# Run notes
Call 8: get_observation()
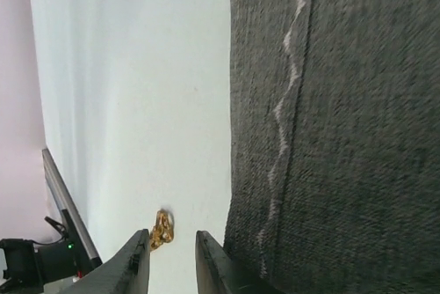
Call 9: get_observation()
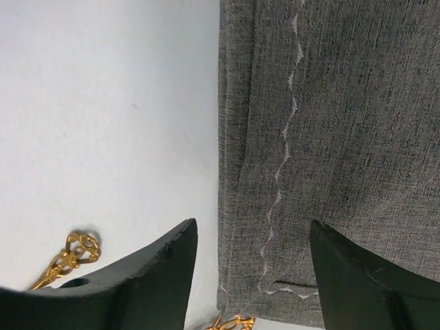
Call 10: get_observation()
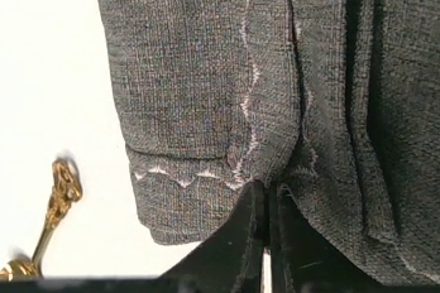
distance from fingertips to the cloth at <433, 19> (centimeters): 7.0
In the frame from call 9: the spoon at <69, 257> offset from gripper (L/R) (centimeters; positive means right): -13.0
